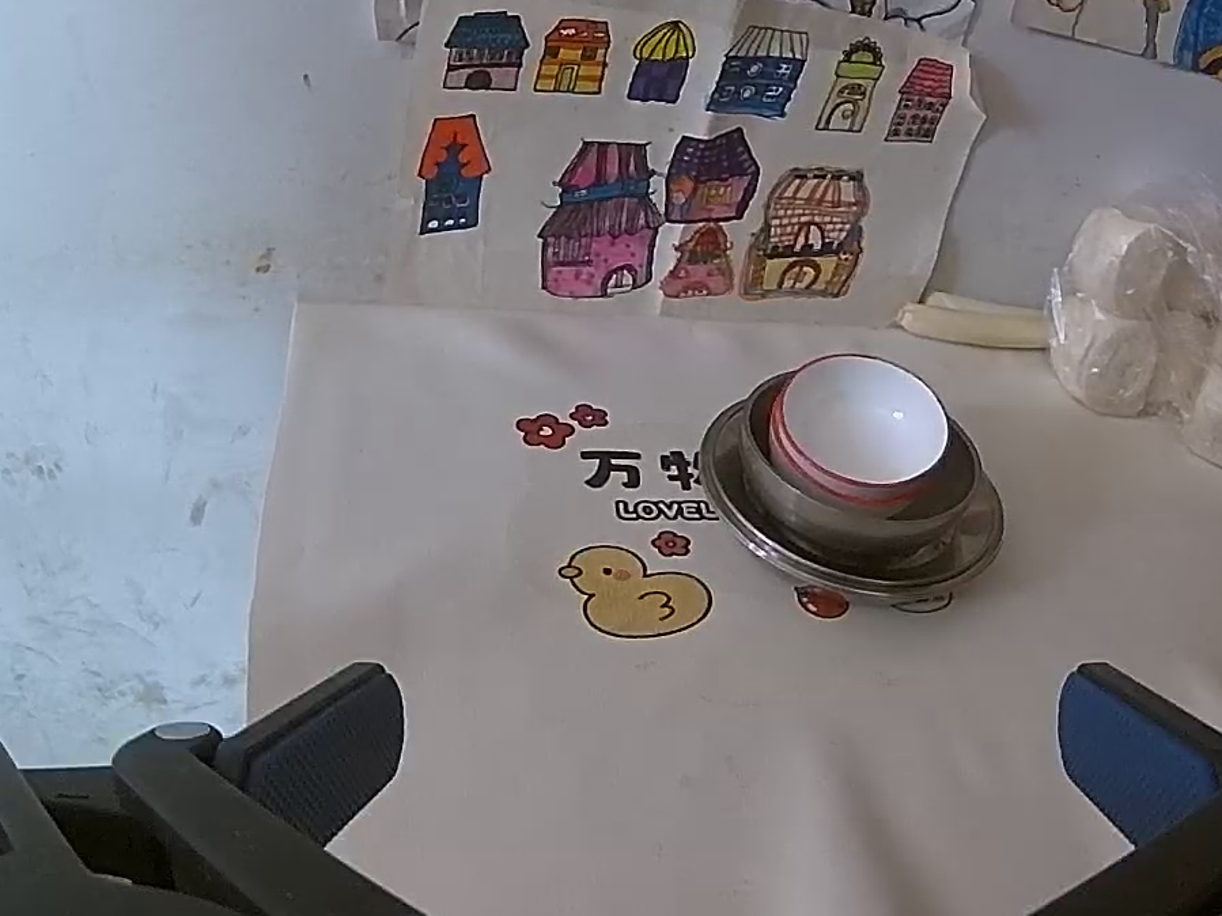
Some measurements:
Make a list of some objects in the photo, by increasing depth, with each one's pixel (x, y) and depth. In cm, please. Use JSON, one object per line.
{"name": "metal bowl", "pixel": [865, 540], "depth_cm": 47.5}
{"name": "white bowl", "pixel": [865, 430], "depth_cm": 50.9}
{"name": "metal plate", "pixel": [976, 541], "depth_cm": 51.3}
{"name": "colorful drawing of houses", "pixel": [487, 50], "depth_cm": 55.0}
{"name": "colorful drawing of houses", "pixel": [575, 53], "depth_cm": 56.6}
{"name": "colorful drawing of houses", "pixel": [664, 57], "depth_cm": 58.2}
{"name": "colorful drawing of houses", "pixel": [453, 165], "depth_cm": 59.0}
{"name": "colorful drawing of houses", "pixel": [760, 74], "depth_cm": 60.3}
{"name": "colorful drawing of houses", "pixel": [846, 108], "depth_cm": 63.2}
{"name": "colorful drawing of houses", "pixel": [924, 97], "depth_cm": 63.9}
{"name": "colorful drawing of houses", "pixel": [715, 178], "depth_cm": 64.1}
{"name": "colorful drawing of houses", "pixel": [600, 238], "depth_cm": 64.6}
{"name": "colorful drawing of houses", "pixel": [702, 268], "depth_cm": 68.0}
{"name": "colorful drawing of houses", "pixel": [809, 241], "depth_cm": 68.7}

